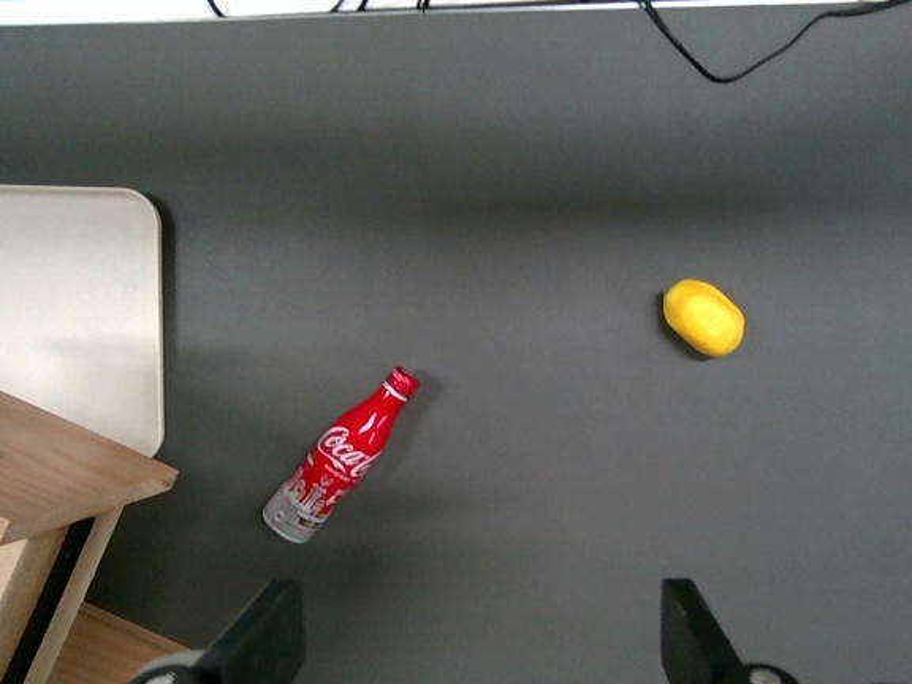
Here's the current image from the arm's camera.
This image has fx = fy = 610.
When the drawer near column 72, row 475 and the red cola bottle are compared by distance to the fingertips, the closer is the drawer.
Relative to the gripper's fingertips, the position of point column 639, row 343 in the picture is higher.
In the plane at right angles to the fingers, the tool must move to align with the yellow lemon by 18cm right and 6cm up.
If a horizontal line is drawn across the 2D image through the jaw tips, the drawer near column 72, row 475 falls above it.
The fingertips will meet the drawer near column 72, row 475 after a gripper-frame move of 26cm left, 3cm down and 21cm forward.
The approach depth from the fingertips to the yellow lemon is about 41cm.
